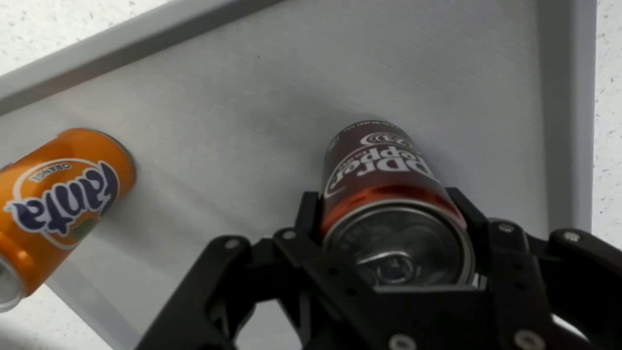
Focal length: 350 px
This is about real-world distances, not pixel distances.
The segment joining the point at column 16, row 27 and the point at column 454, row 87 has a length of 10.3 in.
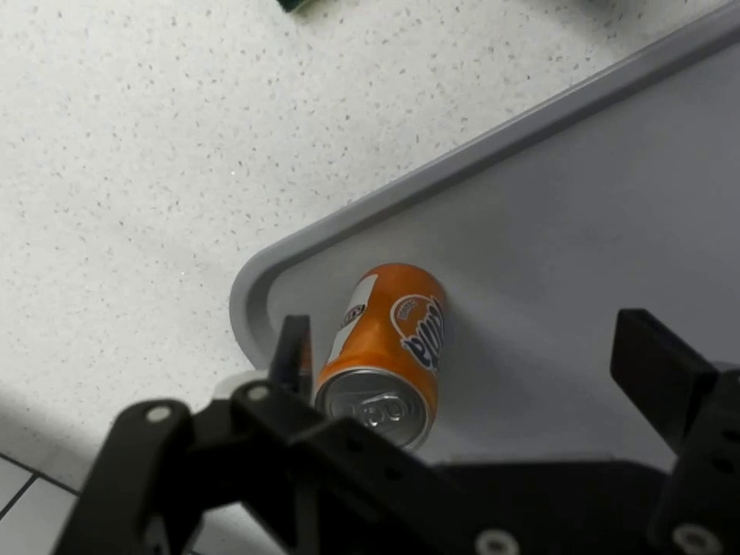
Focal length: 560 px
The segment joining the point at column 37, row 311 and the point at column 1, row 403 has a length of 4.4 in.
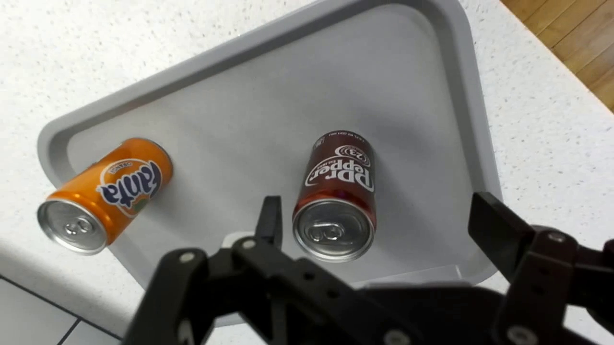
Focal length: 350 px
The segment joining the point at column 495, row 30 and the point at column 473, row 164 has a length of 4.2 in.
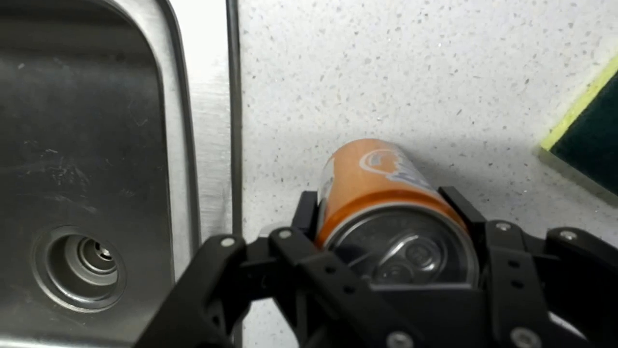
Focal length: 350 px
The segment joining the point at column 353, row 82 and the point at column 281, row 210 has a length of 3.7 in.
